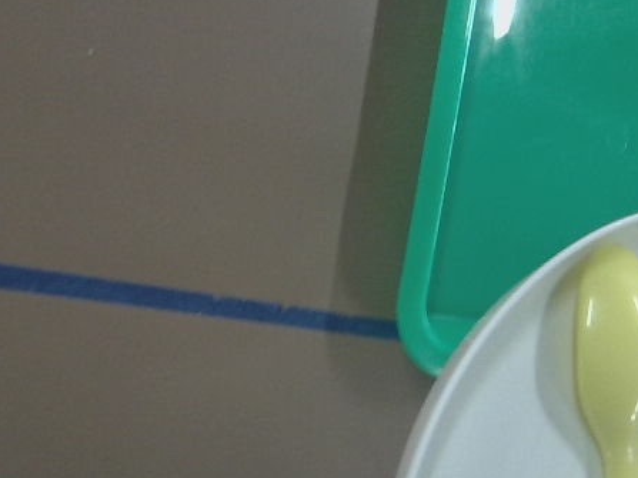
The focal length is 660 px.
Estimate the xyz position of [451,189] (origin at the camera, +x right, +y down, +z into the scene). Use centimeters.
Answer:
(6.7, -2.5, 33.4)

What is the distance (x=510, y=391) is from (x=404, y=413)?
0.18 metres

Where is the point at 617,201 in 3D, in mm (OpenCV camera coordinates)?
(169, -21, 371)

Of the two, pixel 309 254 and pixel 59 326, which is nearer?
pixel 59 326

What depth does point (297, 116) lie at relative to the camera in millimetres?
306

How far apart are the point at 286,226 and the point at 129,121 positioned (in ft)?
0.27

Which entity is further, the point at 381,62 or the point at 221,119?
the point at 381,62

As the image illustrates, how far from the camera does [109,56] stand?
276mm

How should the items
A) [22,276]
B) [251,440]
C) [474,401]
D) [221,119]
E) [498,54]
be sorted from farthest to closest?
1. [498,54]
2. [251,440]
3. [221,119]
4. [22,276]
5. [474,401]

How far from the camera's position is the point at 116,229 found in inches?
11.20

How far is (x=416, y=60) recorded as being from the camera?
32.3 cm

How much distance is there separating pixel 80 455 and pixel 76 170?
123 mm

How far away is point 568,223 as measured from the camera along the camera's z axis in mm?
362

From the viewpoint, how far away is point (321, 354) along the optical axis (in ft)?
1.06

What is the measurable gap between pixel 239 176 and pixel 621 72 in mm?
223

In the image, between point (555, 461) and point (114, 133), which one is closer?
point (555, 461)

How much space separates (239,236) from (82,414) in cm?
10.2

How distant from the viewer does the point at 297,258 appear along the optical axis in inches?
12.32

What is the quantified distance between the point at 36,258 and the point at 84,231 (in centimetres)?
2.2

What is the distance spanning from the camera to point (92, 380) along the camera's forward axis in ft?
0.94

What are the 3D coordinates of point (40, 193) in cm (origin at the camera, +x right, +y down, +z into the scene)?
(-11.3, -1.9, 27.3)

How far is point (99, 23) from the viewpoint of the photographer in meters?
0.27

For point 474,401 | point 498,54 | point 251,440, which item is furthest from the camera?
point 498,54
